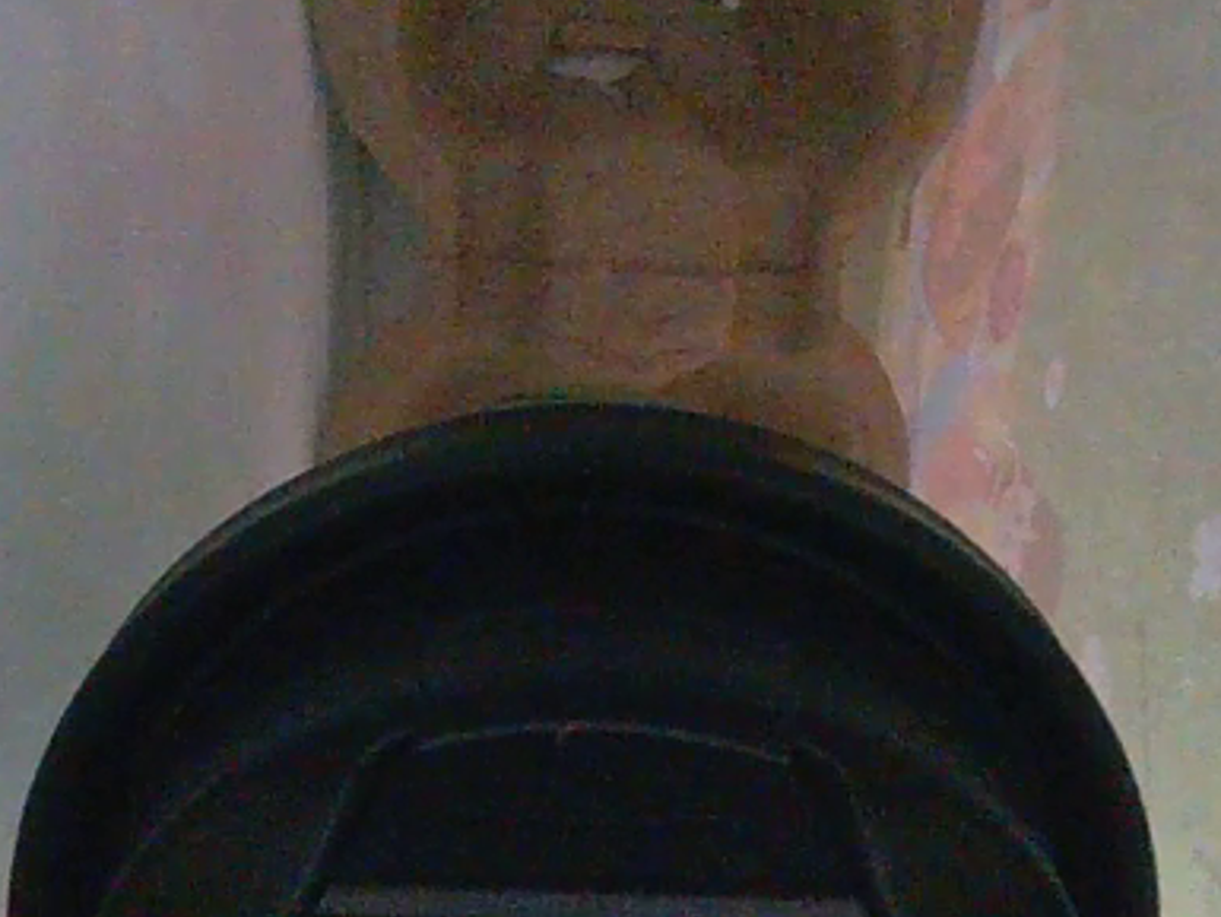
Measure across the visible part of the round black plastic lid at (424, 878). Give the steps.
Actual size ≈ 8.3 cm
Edge pixels: (14, 878), (1152, 878)
Size in pixels = 1152 − 14 = 1138 px
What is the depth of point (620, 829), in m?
0.071
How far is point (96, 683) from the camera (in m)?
0.086
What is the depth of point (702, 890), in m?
0.072
